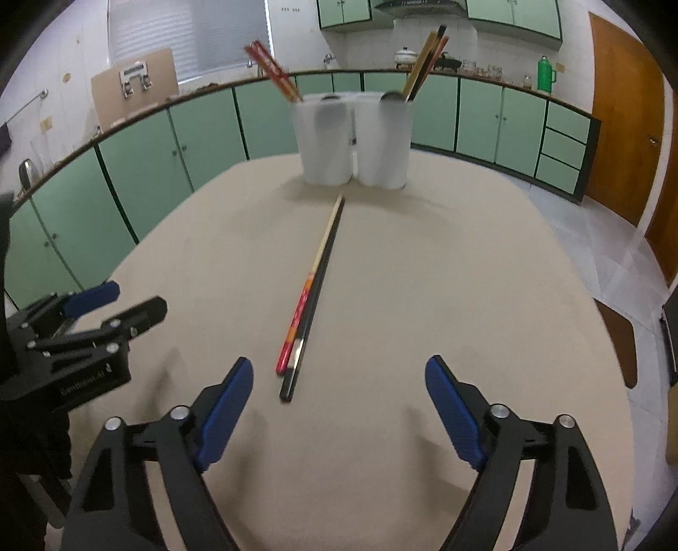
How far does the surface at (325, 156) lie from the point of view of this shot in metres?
0.291 metres.

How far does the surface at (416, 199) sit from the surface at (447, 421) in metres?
0.260 metres.

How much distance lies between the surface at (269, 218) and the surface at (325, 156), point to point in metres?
0.104 metres.

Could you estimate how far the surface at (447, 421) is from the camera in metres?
0.081 metres.

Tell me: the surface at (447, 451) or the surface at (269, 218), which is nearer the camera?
The surface at (447, 451).

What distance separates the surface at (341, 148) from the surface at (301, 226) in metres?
0.115 metres.

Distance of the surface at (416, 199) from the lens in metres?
0.285 metres.

